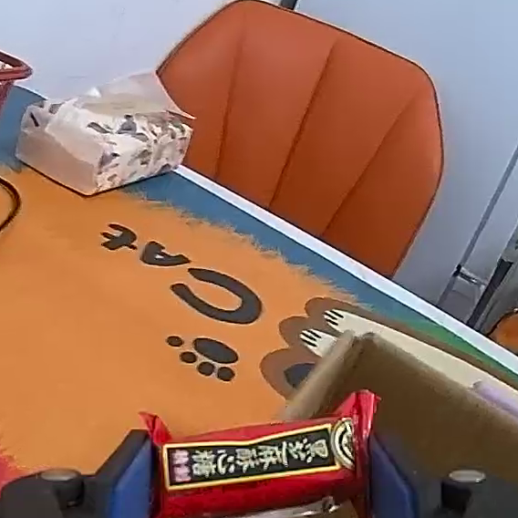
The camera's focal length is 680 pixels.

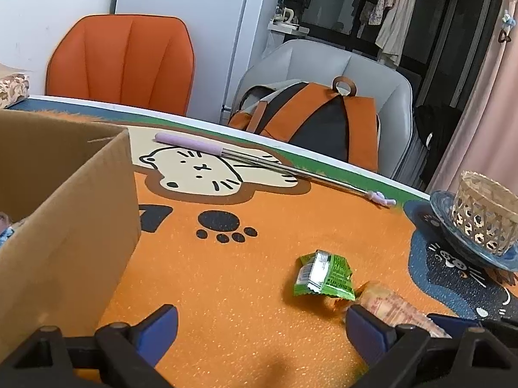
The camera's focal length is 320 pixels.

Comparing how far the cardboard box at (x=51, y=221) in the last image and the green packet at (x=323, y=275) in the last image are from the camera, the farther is the green packet.
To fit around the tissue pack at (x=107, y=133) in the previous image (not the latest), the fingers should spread 8 centimeters.
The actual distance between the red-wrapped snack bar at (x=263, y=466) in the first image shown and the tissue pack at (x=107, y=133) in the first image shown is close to 45 centimeters.
